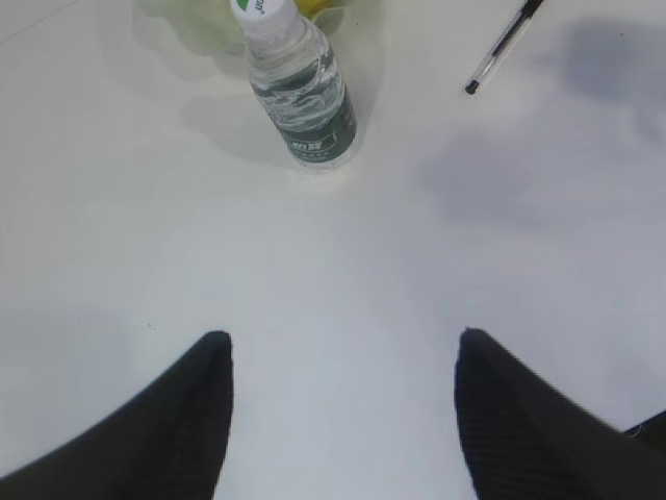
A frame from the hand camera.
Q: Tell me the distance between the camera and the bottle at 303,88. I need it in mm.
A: 313
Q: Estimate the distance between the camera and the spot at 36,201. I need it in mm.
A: 473
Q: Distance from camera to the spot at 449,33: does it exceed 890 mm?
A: no
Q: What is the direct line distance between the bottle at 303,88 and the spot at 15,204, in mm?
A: 326
